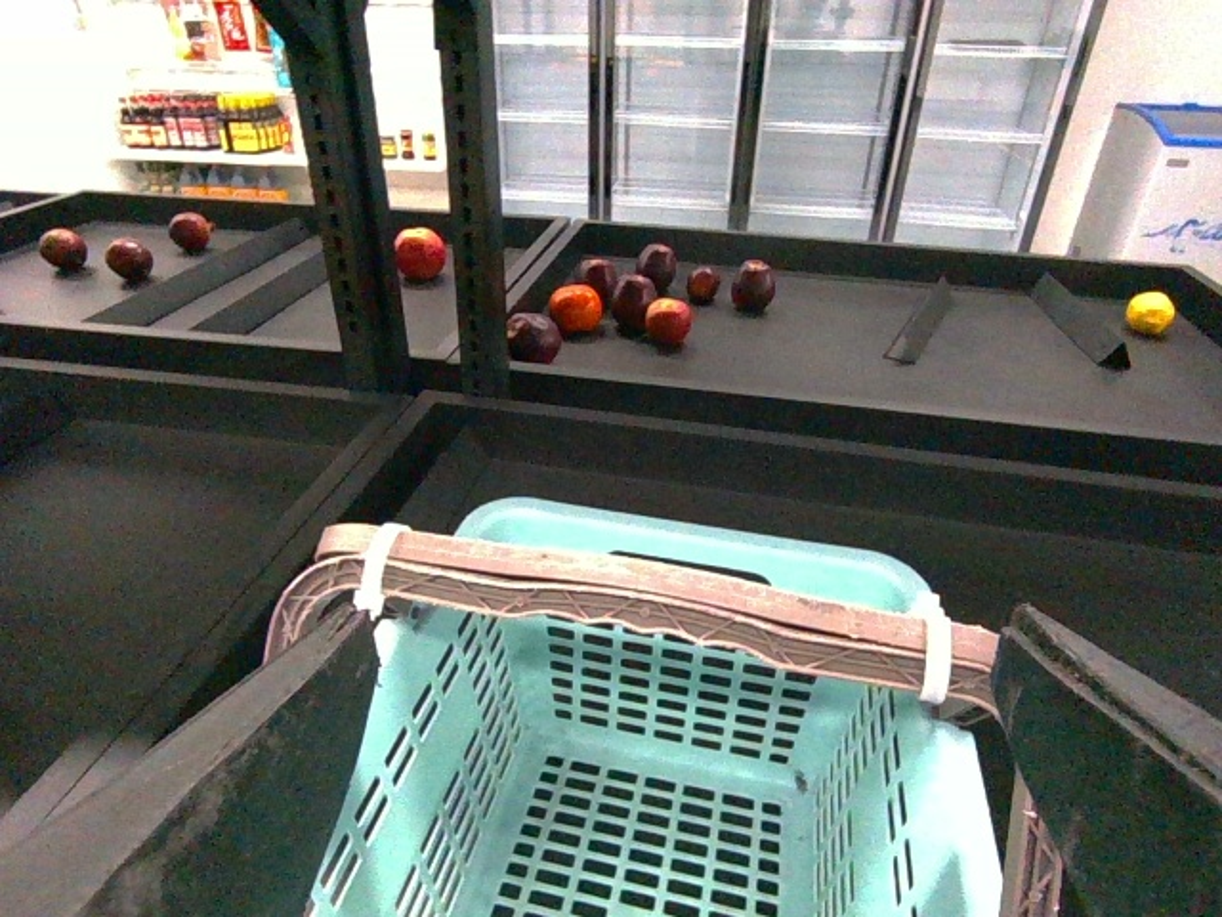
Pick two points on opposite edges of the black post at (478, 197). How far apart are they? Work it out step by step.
True span ≈ 4.8 cm
Edges: (452, 199), (499, 197)
Span in pixels = √((499 − 452)² + (199 − 197)²) = 47 px
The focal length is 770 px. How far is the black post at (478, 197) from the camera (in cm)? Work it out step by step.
Distance from the camera = focal length × true span / span in pixels = 770 × 4.8 / 47 = 78.6 cm
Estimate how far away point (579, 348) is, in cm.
118.6
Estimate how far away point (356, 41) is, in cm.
75.7
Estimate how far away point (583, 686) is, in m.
0.53
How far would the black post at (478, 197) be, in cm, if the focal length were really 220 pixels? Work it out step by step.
Distance from the camera = focal length × true span / span in pixels = 220 × 4.8 / 47 = 22.5 cm
